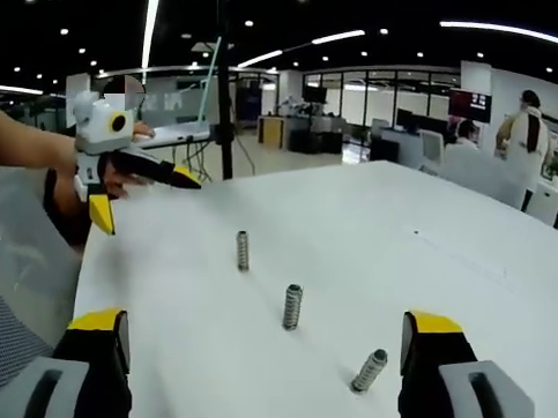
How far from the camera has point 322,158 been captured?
15.920 feet

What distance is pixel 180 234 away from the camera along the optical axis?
41.4 centimetres

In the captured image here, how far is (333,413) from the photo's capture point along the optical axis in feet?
0.483

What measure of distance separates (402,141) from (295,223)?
4366 mm

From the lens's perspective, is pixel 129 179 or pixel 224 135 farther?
pixel 224 135

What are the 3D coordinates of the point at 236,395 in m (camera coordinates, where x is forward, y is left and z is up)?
(0.163, 0.032, -0.159)

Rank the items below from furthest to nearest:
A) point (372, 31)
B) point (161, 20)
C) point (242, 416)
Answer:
point (372, 31) > point (161, 20) > point (242, 416)

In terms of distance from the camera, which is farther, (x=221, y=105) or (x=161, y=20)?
(x=161, y=20)

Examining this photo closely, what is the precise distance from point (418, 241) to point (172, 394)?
1.522 feet

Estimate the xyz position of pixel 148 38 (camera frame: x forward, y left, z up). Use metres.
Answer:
(3.680, 2.625, 3.610)

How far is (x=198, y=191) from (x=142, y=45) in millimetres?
5532

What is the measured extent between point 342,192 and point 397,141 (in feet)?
13.685

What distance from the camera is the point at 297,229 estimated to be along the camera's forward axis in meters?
0.461

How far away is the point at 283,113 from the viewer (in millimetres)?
5500

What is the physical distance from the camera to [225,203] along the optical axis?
1.839ft

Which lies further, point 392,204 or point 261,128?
point 261,128

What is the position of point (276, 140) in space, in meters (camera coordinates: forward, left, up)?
(5.312, 0.036, 1.525)

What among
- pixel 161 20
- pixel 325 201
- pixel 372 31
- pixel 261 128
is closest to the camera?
pixel 325 201

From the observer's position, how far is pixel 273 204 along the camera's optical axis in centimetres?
56.6

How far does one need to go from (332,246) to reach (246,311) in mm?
198

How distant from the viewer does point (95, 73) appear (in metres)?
4.028

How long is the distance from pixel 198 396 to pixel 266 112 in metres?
6.263

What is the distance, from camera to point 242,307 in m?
0.267
